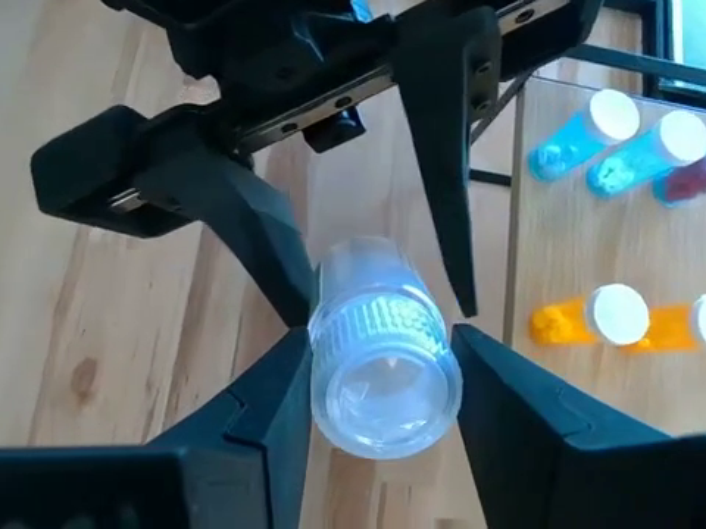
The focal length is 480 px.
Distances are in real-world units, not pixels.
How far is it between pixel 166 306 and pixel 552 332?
0.281m

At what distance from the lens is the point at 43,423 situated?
1.125ft

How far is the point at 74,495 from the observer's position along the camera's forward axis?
34 millimetres

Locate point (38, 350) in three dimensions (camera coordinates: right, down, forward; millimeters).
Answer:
(-240, 66, 352)

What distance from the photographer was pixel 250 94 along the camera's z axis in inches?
5.82

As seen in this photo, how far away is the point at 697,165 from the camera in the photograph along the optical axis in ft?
0.879

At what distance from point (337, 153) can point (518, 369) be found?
0.364 meters

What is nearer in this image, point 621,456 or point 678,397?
point 621,456

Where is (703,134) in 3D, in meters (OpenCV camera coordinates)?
(0.172, -0.064, 0.237)

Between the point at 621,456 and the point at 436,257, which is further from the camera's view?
the point at 436,257

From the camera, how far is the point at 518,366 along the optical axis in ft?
0.275

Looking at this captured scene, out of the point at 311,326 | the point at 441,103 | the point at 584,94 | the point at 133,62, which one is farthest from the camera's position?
the point at 133,62

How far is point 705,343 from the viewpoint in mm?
216

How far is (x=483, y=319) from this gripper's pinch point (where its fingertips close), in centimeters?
32.5

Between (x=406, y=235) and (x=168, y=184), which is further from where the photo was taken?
(x=406, y=235)

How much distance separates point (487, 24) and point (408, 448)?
115 mm

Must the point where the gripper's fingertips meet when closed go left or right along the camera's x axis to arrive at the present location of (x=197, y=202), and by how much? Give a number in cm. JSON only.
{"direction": "left", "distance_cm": 5.8}

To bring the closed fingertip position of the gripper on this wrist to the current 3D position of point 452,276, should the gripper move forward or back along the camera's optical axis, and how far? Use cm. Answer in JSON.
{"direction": "forward", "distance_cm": 3.7}

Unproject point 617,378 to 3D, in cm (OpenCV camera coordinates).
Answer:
(14.4, 6.2, 26.3)

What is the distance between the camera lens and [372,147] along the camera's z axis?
1.414 feet

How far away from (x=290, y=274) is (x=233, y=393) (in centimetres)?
9.0

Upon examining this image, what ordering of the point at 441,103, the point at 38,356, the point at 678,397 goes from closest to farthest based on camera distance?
the point at 441,103 < the point at 678,397 < the point at 38,356

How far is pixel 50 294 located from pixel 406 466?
31.2cm

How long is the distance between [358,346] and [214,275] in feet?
1.025

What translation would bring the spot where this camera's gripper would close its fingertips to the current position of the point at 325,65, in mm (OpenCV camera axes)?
(-16, -79, 35)

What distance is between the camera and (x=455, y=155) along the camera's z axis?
0.456ft

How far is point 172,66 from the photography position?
1.363 ft
